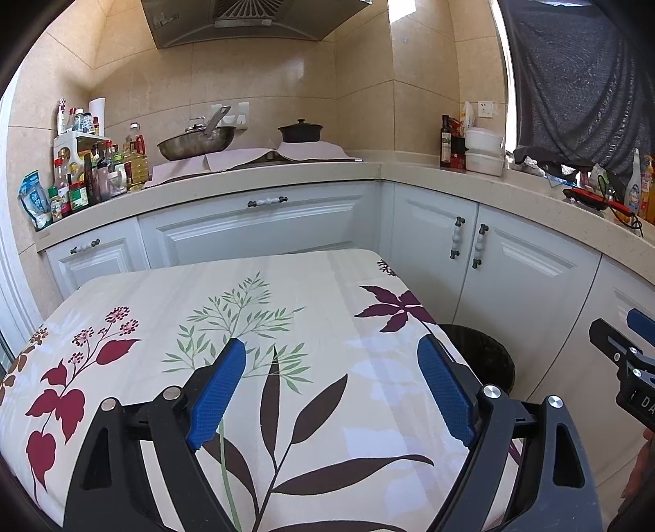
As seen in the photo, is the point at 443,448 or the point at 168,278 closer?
the point at 443,448

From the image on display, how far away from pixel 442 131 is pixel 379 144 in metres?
0.286

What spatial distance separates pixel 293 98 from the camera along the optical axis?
1062mm

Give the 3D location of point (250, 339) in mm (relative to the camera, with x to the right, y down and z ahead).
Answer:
(-100, 80, 294)

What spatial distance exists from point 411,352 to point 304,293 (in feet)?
0.628

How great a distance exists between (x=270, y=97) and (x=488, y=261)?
120.5cm

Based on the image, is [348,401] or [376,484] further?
[348,401]

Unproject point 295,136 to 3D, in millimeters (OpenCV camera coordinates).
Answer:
(-144, -562, 900)

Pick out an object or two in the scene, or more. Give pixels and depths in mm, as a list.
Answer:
- flowered tablecloth (254,327): 314 mm
- dark pot (301,133): 898 mm
- wok (193,141): 672 mm

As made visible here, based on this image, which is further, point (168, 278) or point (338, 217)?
point (338, 217)

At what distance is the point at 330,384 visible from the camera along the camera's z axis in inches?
9.29

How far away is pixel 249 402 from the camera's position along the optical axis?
0.211m

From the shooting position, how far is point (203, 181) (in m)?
0.580

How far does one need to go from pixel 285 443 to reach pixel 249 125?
127.9 centimetres

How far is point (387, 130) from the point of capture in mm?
896

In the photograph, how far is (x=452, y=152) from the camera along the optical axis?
0.899 m

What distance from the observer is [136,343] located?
26.8cm

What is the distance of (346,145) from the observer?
3.890 ft
